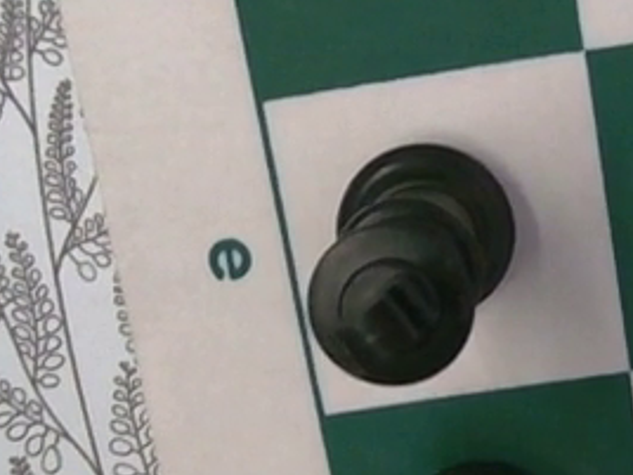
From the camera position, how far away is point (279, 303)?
0.120 metres

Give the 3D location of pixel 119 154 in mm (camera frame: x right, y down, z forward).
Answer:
(-22, -9, 121)

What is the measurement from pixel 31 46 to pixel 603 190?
67 mm

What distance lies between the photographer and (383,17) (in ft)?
0.368

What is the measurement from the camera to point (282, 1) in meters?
0.114

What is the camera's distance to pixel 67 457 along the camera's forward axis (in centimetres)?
13.1

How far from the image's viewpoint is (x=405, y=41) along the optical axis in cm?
11.2

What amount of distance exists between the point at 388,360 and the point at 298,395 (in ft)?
0.151

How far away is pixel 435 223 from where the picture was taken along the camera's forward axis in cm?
8.6

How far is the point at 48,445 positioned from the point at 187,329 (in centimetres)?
2.4

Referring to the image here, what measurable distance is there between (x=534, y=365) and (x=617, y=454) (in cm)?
1.5

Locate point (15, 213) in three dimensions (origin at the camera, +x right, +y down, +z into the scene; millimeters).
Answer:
(-35, -3, 126)

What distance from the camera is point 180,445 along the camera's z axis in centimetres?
12.6

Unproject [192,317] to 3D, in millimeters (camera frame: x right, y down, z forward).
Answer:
(-14, 9, 123)

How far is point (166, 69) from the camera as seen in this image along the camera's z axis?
0.387 feet

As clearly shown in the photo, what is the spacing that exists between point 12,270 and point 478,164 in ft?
0.187

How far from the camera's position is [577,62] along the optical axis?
0.356 feet
